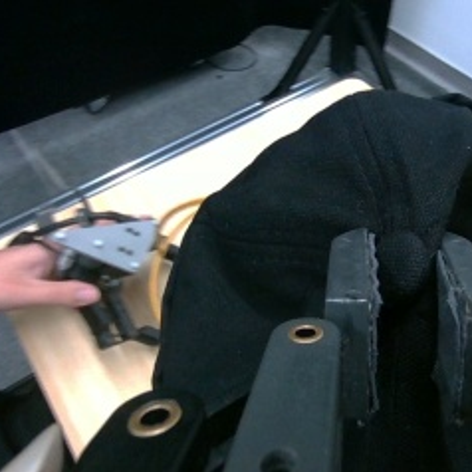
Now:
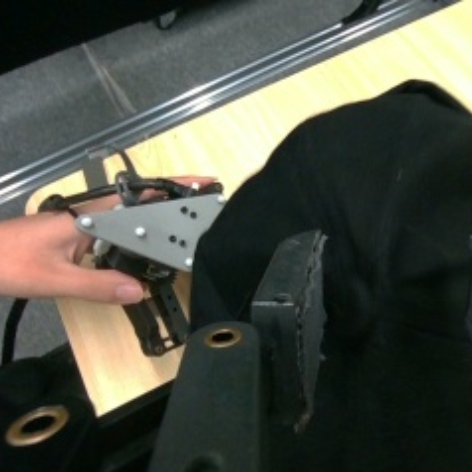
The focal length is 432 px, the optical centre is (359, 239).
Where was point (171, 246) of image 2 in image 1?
[121, 254]
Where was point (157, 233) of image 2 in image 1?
[111, 245]
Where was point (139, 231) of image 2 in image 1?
[98, 242]
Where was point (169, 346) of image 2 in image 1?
[117, 341]
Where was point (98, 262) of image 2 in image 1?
[62, 275]
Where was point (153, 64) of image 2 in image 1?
[85, 144]
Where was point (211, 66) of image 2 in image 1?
[141, 143]
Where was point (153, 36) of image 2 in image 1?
[84, 120]
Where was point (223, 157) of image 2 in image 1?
[156, 204]
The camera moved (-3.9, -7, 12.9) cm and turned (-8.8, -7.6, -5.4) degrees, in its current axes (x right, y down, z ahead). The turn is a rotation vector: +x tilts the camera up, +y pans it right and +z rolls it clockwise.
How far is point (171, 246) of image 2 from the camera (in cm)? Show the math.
In image 1: (121, 254)
Lens distortion: small
Without the rotation = (121, 254) rotated by (8.8, 7.6, 5.4) degrees = (192, 170)
Parallax in y = 170 - 246 = -76 px
Pixels from centre = 170 - 239 = -69 px
Depth = (focal length * move down - pixels from centre * move ahead) / parallax = (432 * (-7) - (-69) * 12.9) / (-76) = (-3024 - (-890.1)) / (-76) = -2133.9 / (-76) = 28.1 cm
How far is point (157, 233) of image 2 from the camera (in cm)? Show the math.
In image 1: (111, 245)
Lens distortion: small
Without the rotation = (111, 245) rotated by (8.8, 7.6, 5.4) degrees = (183, 160)
Parallax in y = 160 - 233 = -73 px
Pixels from centre = 160 - 239 = -79 px
Depth = (focal length * move down - pixels from centre * move ahead) / parallax = (432 * (-7) - (-79) * 12.9) / (-73) = (-3024 - (-1019.1)) / (-73) = -2004.9 / (-73) = 27.5 cm
